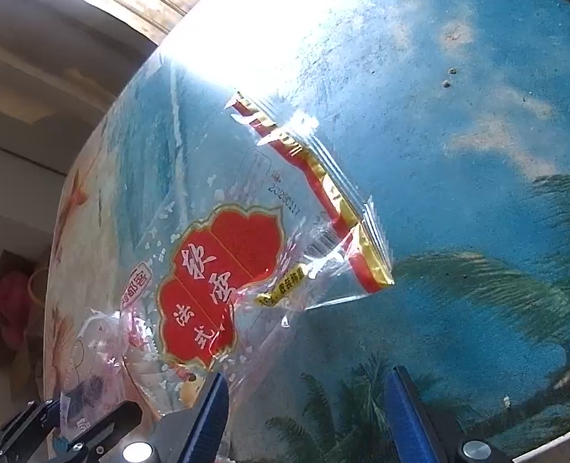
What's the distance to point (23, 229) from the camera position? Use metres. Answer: 1.067
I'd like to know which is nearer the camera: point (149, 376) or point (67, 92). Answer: point (149, 376)
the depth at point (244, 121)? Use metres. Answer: 0.249
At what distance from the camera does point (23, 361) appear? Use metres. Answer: 1.050
